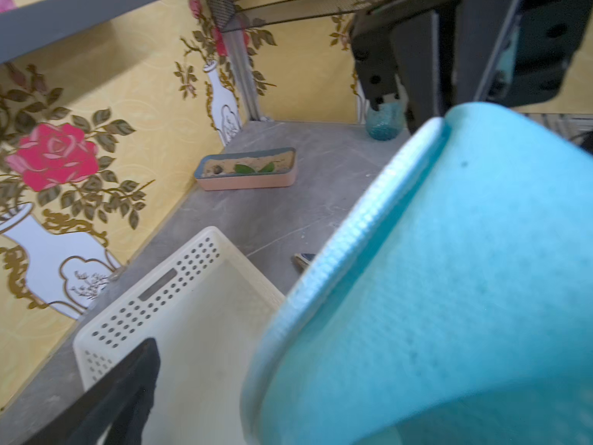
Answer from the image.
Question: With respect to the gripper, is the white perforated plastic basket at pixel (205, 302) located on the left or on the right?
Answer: left

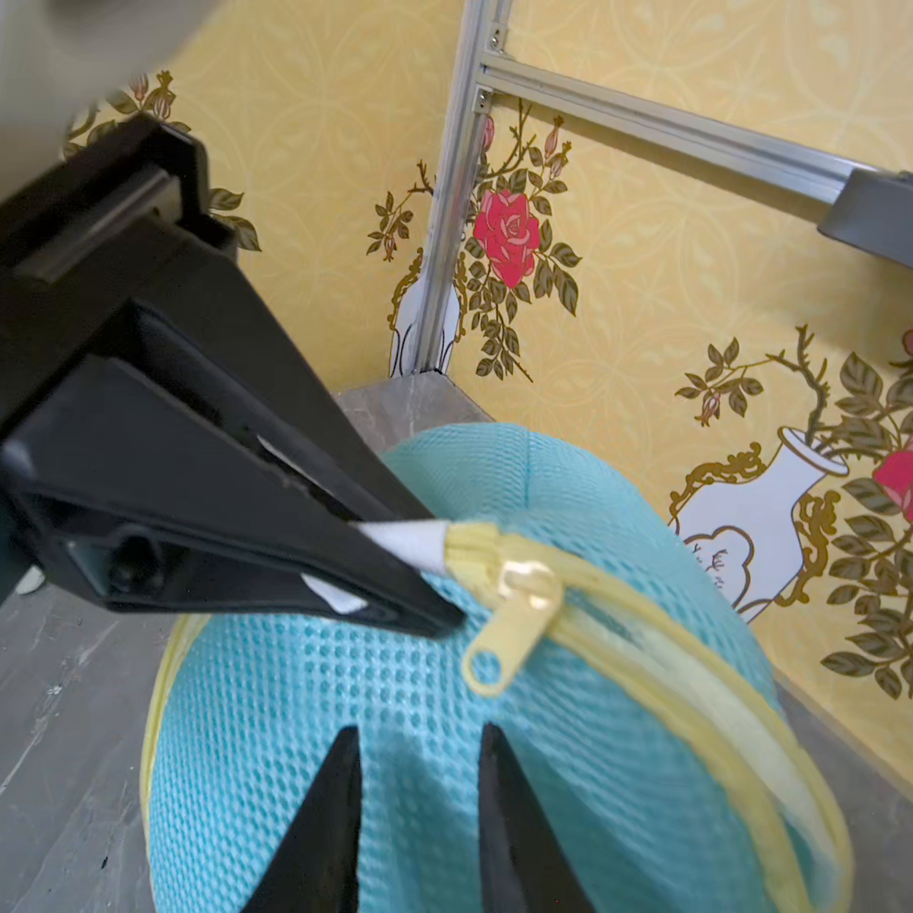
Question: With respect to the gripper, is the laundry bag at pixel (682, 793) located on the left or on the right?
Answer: right

